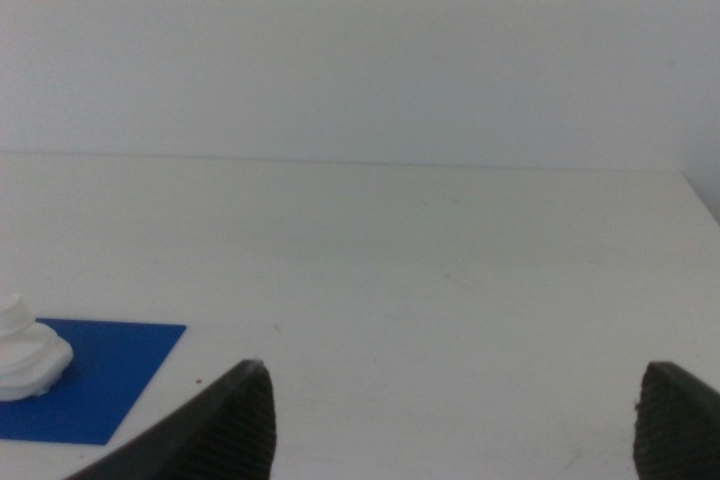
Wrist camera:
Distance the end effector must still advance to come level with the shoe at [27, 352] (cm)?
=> About 18.6 centimeters.
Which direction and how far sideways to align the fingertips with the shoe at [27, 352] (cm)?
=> 22.4 centimeters left.
